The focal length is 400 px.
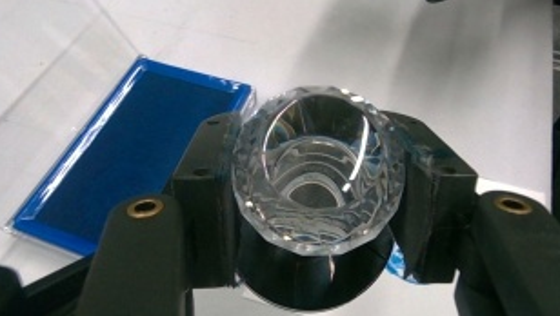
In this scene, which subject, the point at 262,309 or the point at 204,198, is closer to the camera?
the point at 204,198

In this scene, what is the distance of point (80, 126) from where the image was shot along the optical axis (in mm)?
265

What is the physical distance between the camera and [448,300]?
194mm

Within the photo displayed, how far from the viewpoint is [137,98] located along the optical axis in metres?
0.255

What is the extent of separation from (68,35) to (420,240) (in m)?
0.312

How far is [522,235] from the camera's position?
6.5 cm

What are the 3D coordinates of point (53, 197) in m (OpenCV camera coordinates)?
(-0.124, 0.022, 0.218)

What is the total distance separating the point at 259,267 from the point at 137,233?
0.042 meters

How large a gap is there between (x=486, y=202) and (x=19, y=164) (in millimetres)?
269

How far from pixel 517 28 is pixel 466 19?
38mm

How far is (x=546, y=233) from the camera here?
0.066 meters

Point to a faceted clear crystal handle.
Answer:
(317, 178)

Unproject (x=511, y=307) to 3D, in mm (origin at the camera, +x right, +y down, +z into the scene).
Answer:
(36, 23, 59)

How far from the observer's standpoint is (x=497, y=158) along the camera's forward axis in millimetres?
237

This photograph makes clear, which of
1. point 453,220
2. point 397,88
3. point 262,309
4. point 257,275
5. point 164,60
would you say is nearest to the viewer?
point 453,220

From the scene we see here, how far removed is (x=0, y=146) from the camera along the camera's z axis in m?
0.258

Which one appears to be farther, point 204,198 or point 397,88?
point 397,88

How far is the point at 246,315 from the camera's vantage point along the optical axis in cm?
19.4
